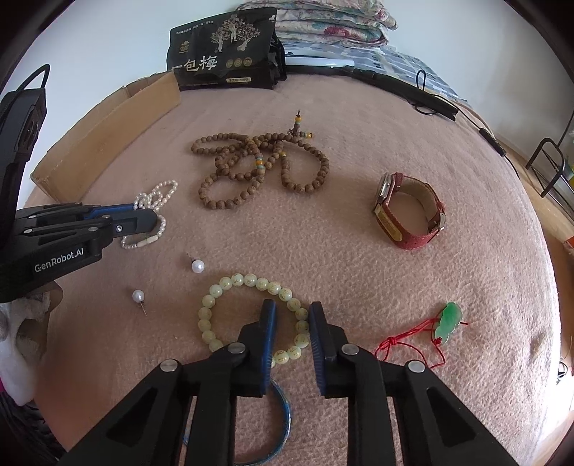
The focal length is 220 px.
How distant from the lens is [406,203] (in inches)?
6.22

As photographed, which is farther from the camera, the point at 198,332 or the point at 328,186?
the point at 328,186

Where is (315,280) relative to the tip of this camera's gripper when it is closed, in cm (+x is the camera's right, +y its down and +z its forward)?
(1.5, -1.7, 0.1)

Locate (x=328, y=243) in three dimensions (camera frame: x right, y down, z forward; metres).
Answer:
(0.026, -0.003, 0.142)

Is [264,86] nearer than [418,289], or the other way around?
[418,289]

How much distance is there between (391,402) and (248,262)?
12.2 cm

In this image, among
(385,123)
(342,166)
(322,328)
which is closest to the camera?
(322,328)

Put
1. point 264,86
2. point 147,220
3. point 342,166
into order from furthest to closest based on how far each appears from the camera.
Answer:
1. point 264,86
2. point 342,166
3. point 147,220

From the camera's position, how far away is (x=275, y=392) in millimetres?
99

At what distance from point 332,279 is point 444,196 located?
14.0 cm

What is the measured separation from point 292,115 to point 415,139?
0.151m

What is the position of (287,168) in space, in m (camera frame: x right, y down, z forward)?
(0.000, -0.066, 0.172)

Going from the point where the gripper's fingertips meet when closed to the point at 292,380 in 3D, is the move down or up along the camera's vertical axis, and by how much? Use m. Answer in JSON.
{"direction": "down", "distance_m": 0.034}

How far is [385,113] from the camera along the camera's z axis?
0.796 feet

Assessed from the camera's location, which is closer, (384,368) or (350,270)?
(384,368)

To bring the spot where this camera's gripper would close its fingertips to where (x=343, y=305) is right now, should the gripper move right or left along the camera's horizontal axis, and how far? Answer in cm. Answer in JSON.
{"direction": "right", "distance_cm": 3.1}

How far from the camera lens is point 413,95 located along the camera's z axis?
0.273m

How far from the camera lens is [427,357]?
0.336ft

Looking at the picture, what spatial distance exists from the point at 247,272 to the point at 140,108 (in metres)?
0.283

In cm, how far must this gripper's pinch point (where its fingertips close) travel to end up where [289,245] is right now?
4.0

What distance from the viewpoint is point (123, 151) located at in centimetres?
21.8

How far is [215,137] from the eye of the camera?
0.670 ft

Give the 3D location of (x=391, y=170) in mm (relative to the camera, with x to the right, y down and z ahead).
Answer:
(95, -72, 178)

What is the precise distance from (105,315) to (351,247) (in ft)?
0.608

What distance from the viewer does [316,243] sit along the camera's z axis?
0.465ft

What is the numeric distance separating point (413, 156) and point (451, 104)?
12.08 inches

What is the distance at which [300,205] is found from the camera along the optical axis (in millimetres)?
157
